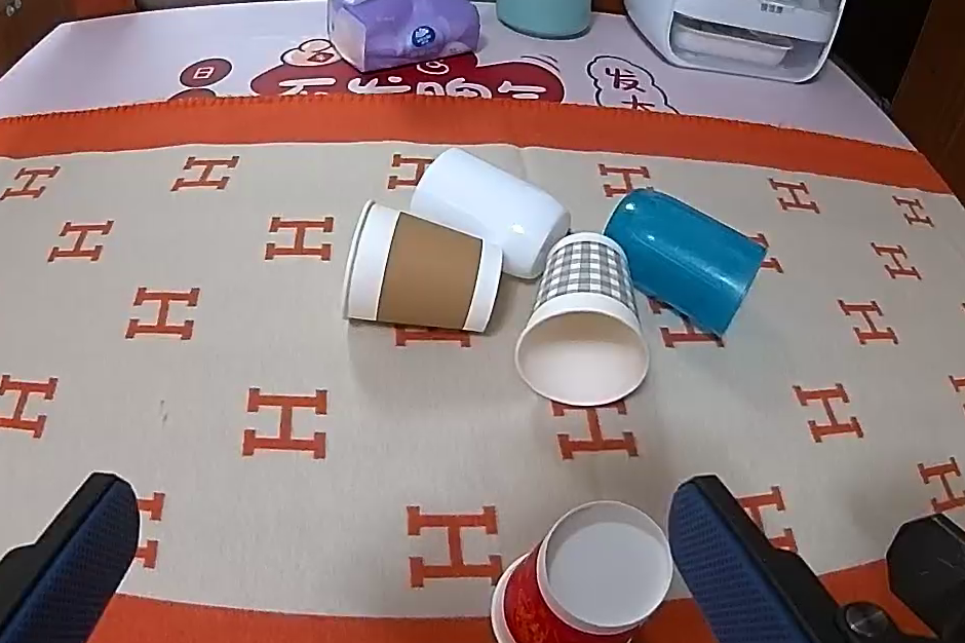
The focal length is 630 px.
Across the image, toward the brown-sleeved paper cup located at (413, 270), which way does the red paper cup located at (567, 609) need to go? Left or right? left
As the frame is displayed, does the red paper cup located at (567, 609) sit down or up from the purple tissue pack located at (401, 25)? down
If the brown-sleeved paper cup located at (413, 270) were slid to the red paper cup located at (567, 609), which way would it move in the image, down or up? down
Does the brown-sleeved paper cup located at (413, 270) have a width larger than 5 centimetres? yes
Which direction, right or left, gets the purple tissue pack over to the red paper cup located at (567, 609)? right
